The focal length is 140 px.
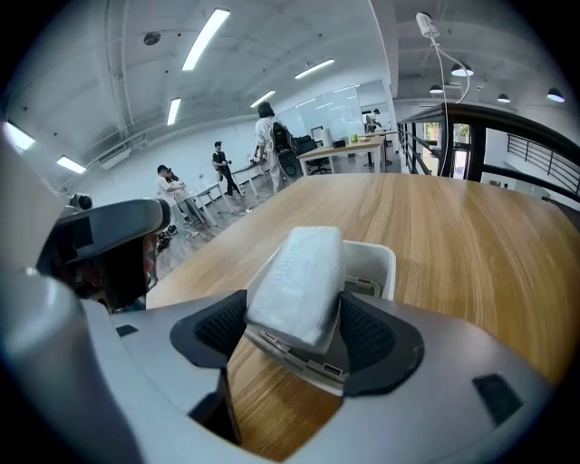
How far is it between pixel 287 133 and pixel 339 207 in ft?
6.215

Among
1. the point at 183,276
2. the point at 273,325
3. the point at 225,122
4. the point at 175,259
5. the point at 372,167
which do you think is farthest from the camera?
the point at 225,122

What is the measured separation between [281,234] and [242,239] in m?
0.113

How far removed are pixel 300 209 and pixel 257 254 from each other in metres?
0.180

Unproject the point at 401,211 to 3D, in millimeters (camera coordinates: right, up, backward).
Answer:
(243, 36, -250)

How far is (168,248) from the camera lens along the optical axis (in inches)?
102.26

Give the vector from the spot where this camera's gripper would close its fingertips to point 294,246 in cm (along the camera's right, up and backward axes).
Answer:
(1.0, 3.7, -1.5)

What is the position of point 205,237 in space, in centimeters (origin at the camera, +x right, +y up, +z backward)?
(-162.7, -19.1, -238.4)

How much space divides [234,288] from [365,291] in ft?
0.686

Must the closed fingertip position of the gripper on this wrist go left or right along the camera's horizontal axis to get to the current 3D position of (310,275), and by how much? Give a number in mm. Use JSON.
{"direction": "right", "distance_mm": 21}

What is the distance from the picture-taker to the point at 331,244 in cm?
11.0

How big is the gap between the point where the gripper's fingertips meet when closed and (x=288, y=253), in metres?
0.033

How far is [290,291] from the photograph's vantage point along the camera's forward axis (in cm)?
9.7

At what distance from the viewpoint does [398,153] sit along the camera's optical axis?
127.26 inches

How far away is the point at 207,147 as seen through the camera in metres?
4.092

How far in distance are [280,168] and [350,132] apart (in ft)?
11.241

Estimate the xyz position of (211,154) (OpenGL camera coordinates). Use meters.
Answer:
(-2.872, 2.682, -4.269)

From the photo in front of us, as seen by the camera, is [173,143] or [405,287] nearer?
[405,287]

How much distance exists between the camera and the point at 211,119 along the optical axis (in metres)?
3.822

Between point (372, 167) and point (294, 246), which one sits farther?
point (372, 167)

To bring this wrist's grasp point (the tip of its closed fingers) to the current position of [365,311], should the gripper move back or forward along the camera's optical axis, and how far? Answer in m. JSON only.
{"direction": "back", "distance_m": 0.049}

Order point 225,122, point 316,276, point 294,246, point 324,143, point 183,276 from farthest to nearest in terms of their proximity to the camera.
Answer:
point 225,122
point 324,143
point 183,276
point 294,246
point 316,276

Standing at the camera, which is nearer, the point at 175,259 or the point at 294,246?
the point at 294,246

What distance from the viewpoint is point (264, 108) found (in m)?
1.591

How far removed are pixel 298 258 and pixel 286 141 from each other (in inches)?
83.55

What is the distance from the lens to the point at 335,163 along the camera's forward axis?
13.096ft

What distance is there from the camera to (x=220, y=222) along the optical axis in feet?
9.022
